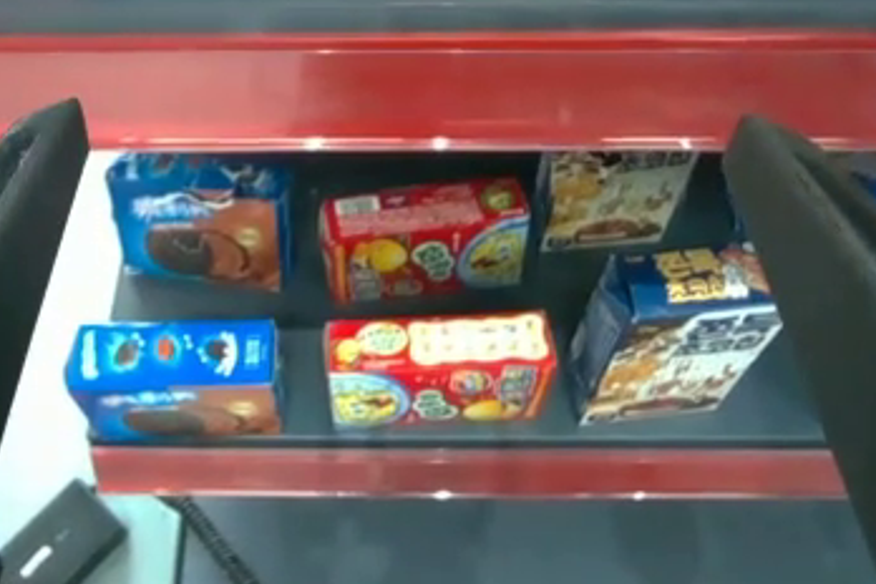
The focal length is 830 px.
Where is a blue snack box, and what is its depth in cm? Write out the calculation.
Pixel: (169, 378)
Edges: (66, 382), (275, 377)
Apparent size = √((275 − 66)² + (382 − 377)²) = 209 px
Real size ≈ 13.3 cm
Distance from the camera = focal length × real size / apparent size = 830 × 13.3 / 209 = 52.8 cm
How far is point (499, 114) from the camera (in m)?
0.27
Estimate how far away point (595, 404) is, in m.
0.55
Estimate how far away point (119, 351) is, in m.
0.53
